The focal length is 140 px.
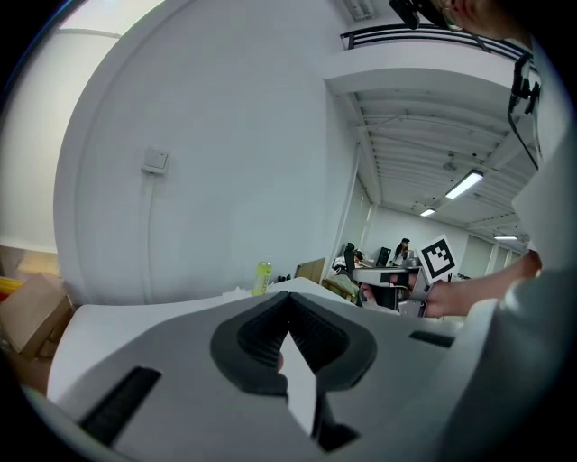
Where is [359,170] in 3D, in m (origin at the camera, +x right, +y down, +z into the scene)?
(1.413, -1.186, 2.403)

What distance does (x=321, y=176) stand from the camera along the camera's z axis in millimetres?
1123

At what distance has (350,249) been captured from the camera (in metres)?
2.809

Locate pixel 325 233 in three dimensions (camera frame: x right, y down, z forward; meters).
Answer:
(0.431, 0.041, 1.521)

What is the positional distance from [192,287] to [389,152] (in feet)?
9.678

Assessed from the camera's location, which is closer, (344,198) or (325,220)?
(325,220)

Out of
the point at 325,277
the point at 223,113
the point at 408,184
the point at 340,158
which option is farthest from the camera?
the point at 408,184

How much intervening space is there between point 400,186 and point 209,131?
4.093 meters

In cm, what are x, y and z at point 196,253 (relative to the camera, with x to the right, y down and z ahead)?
(-40.1, 10.2, 52.4)

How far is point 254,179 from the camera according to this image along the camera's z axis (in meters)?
0.652

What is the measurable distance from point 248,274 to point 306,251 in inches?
25.54

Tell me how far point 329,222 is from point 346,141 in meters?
0.990

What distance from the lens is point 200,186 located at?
1.544ft

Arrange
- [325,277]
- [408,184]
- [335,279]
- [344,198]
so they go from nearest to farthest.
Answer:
[335,279], [344,198], [325,277], [408,184]

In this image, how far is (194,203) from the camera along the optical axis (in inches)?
18.55

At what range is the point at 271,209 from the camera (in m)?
0.800

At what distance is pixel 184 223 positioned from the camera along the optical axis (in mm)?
459

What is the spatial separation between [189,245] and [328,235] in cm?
143.4

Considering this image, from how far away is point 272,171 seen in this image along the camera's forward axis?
28.50 inches

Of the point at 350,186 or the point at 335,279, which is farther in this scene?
the point at 350,186

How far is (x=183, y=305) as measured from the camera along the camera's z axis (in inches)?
15.20

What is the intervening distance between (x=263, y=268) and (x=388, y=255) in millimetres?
5225

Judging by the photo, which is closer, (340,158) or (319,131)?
(319,131)
